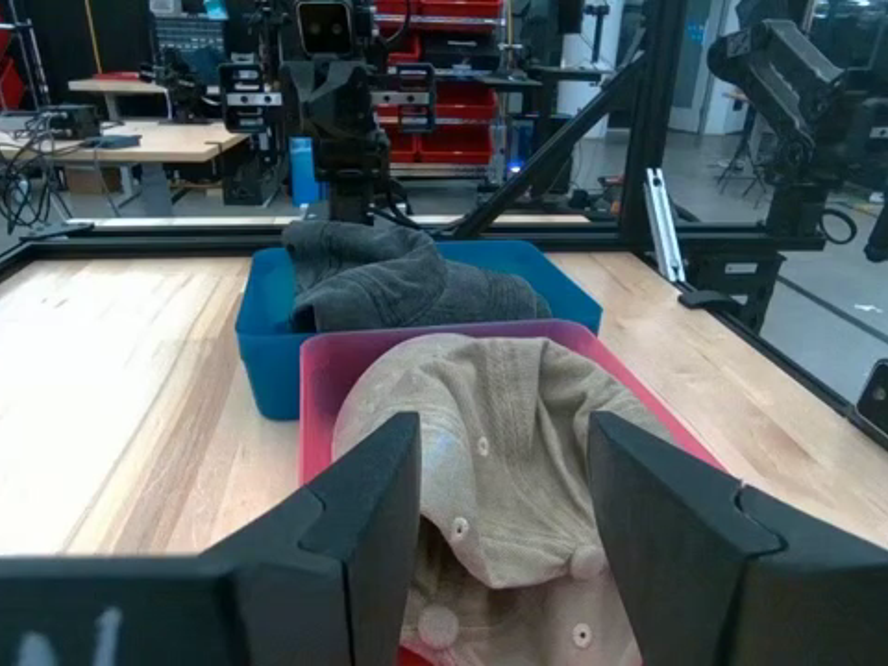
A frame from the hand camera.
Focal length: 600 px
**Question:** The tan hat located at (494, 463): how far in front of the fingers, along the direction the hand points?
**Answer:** 13.5 cm

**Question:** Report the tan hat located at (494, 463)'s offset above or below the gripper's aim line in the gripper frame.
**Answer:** 8.8 cm down

